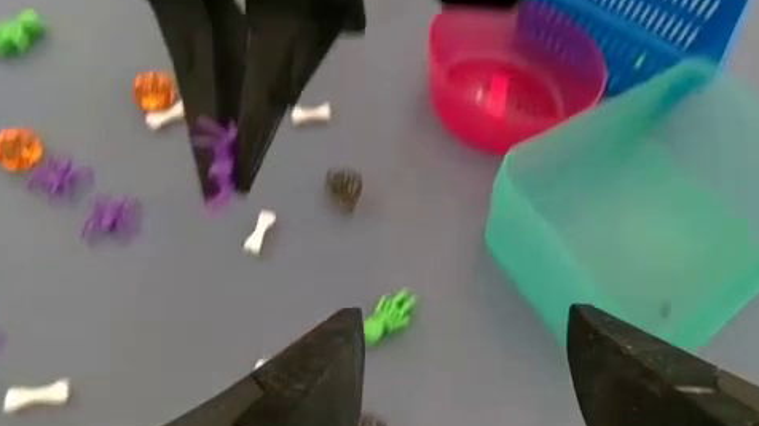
Turning the image 90 degrees counterclockwise, in which half would the white bone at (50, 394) land, top or bottom?
(A) bottom
(B) top
A
Swinging the camera to the left, is the white bone lost from view later or earlier than the middle of the current shot?
(A) earlier
(B) later
B
